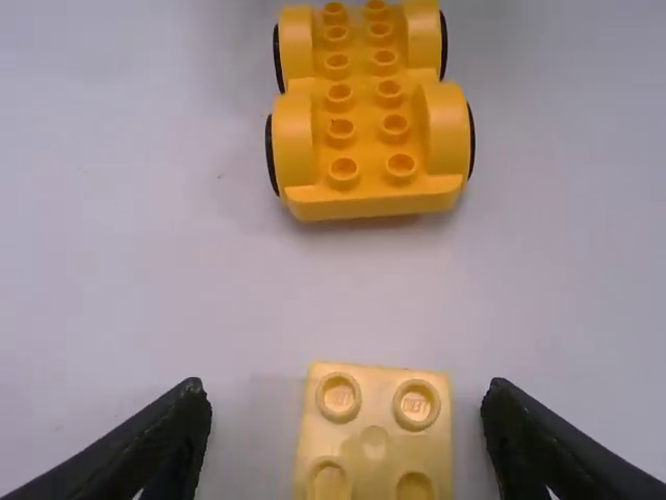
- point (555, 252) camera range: 12 centimeters
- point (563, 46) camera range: 17 centimeters
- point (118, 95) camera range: 17 centimeters
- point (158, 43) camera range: 19 centimeters
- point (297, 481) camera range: 8 centimeters
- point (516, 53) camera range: 17 centimeters
